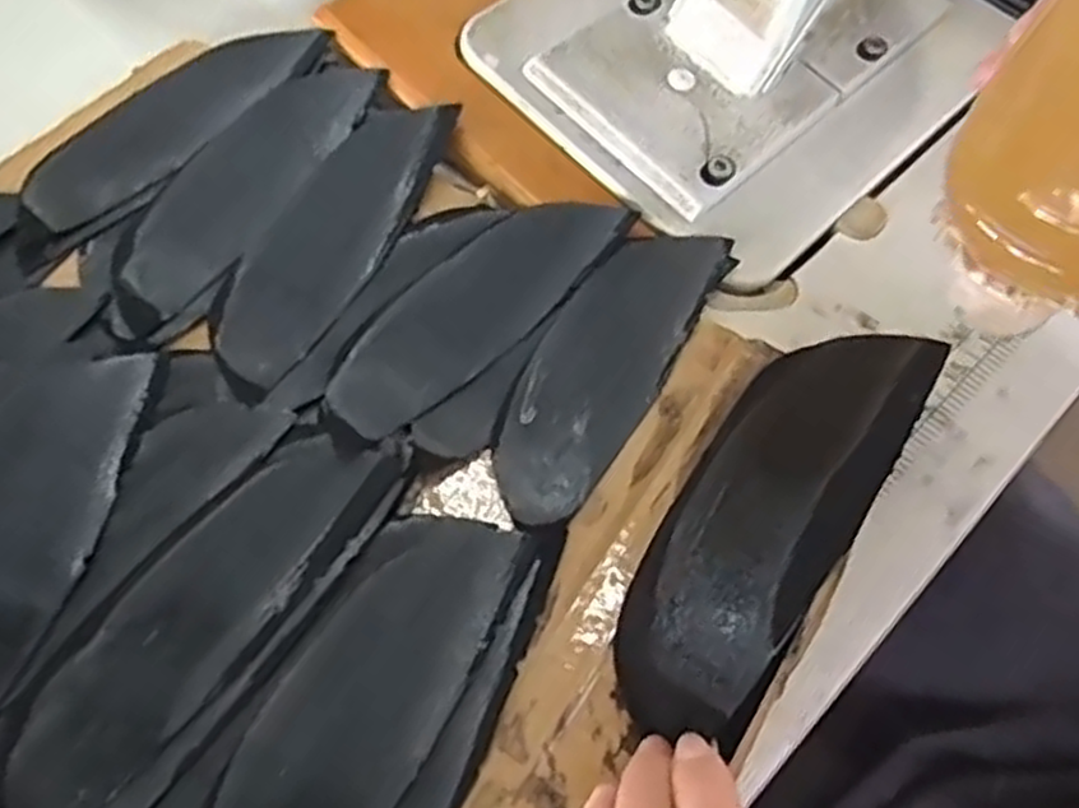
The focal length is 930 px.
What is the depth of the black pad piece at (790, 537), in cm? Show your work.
Opposite edges: (867, 336), (642, 735)
Actual size: about 14.1 cm
Size in pixels = sqrt((867 - 642)^2 + (735 - 336)^2) = 458 px
Depth = focal length * actual size / size in pixels = 930 * 14.1 / 458 = 28.6 cm
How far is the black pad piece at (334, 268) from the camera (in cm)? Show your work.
Opposite edges: (445, 106), (227, 371)
Actual size: about 13.3 cm
Size in pixels = sqrt((445 - 227)^2 + (371 - 106)^2) = 343 px
Depth = focal length * actual size / size in pixels = 930 * 13.3 / 343 = 36.1 cm
